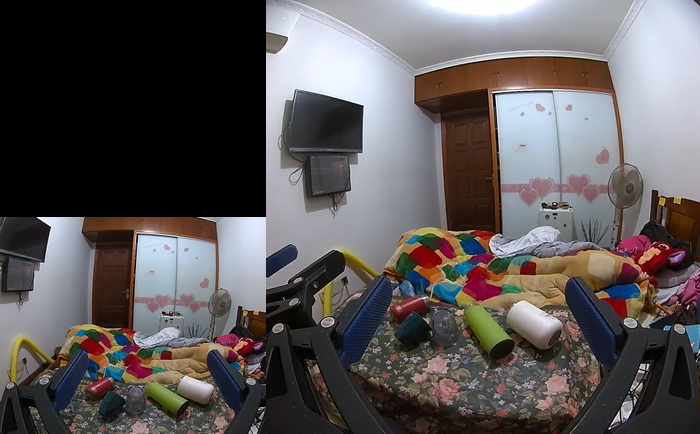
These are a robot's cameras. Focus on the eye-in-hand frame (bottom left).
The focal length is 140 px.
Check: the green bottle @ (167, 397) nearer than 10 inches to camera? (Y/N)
N
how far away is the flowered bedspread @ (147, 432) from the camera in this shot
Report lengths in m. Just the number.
0.341
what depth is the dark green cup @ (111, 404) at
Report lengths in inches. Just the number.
15.8
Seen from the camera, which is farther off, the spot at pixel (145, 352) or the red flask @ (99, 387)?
spot at pixel (145, 352)
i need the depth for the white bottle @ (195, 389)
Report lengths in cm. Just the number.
43.3
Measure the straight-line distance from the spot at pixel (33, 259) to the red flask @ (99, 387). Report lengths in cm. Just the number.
132.0
